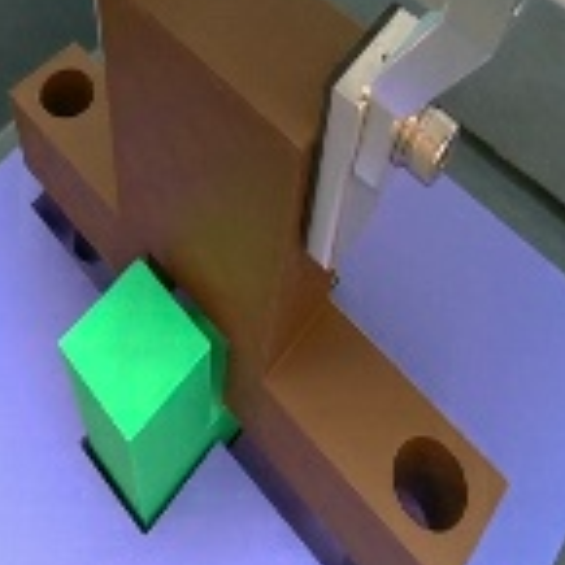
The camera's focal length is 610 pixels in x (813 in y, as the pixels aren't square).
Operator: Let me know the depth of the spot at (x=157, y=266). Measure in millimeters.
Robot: 185 mm
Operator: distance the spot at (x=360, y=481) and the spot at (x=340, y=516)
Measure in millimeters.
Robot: 17 mm
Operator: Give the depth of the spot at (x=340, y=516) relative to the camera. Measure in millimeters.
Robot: 175 mm
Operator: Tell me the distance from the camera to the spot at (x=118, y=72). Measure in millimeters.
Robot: 143 mm
